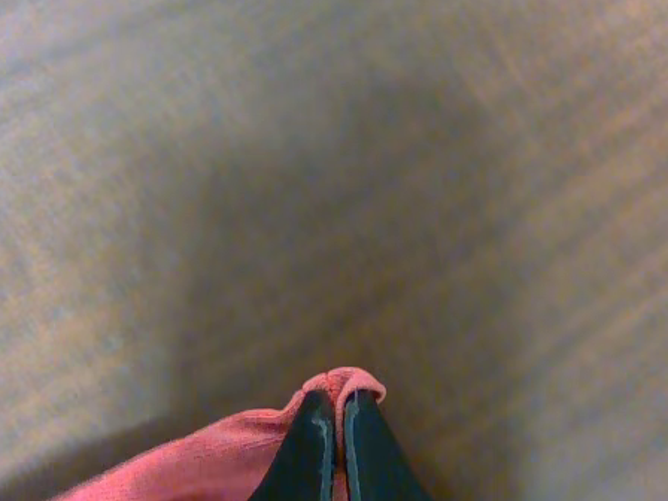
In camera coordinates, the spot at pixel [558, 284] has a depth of 0.098 m.
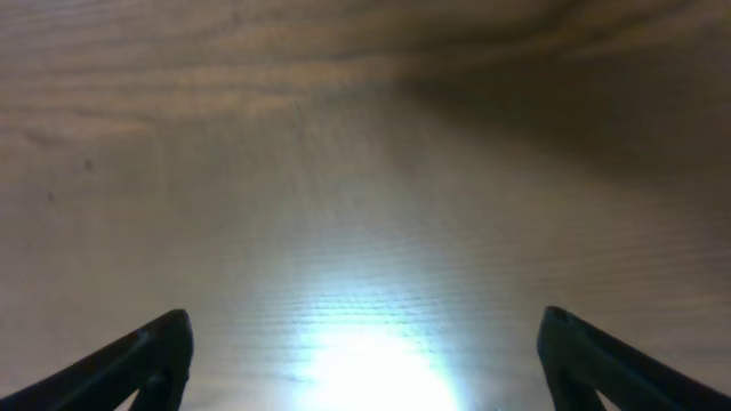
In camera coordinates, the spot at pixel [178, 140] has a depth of 0.234 m.
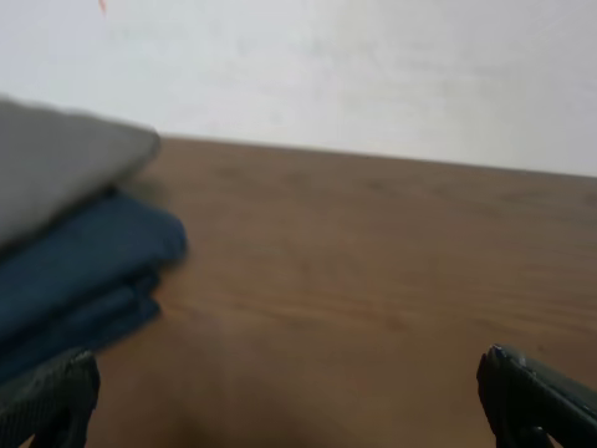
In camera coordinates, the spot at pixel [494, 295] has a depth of 0.388 m.
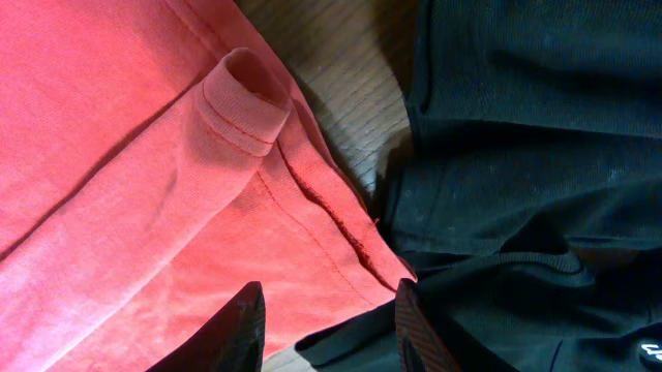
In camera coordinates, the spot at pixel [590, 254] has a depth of 0.162 m.
